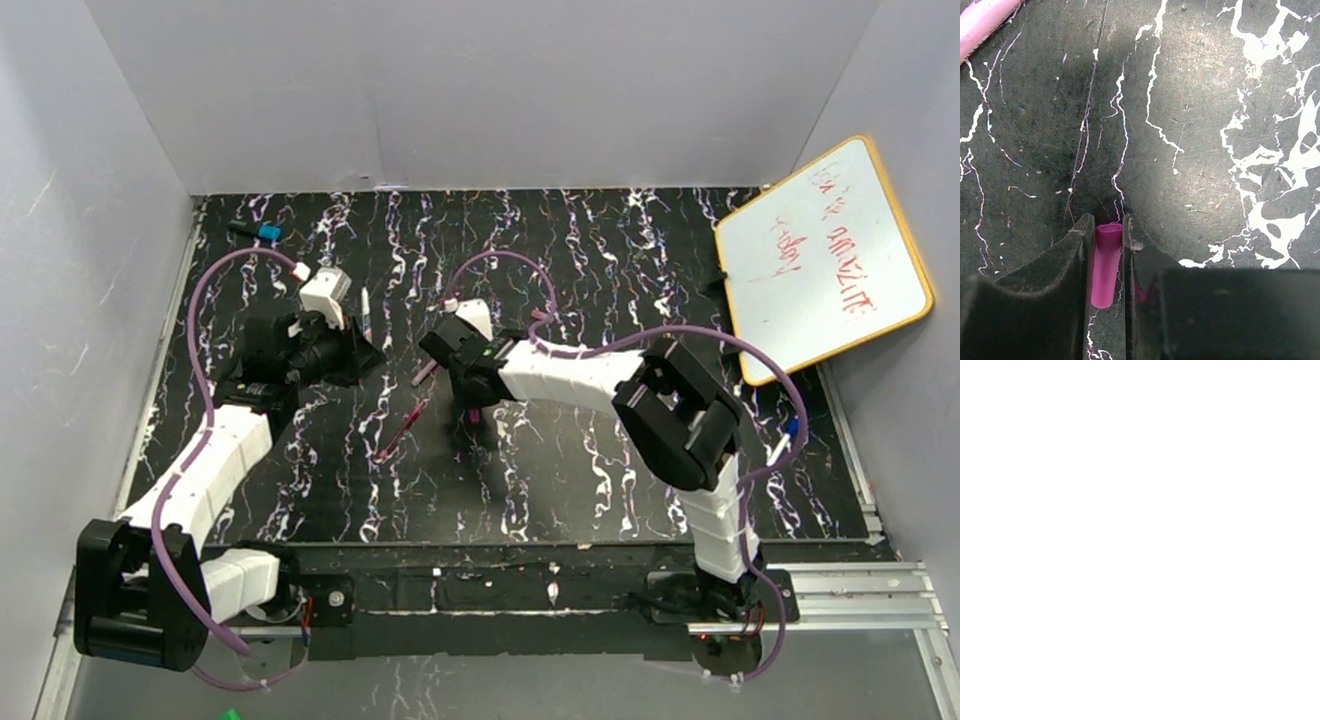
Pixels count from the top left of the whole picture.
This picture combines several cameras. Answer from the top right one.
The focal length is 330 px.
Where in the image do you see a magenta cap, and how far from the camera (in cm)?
[1107, 262], 14.9 cm

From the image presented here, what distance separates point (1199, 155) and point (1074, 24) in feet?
0.240

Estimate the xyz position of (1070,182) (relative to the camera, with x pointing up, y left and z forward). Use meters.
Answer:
(-0.001, 0.031, 0.145)

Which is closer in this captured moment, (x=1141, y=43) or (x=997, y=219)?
(x=1141, y=43)

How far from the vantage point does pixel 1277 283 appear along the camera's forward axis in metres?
0.034

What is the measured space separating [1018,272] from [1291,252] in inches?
5.17

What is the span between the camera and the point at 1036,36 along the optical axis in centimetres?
12.6

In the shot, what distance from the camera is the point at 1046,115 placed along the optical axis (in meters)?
0.136

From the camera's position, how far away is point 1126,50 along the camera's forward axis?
0.422ft

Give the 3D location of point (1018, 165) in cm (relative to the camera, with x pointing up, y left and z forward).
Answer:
(0.6, 5.4, 14.2)

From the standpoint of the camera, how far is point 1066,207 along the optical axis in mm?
149

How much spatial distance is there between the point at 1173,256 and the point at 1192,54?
9.1 cm

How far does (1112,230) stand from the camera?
5.64 inches

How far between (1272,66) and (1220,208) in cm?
6.4

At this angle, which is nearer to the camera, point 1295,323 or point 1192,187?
point 1295,323

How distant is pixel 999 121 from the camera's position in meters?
0.136

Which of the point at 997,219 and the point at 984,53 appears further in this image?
the point at 997,219

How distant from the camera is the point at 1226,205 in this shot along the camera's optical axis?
0.151m
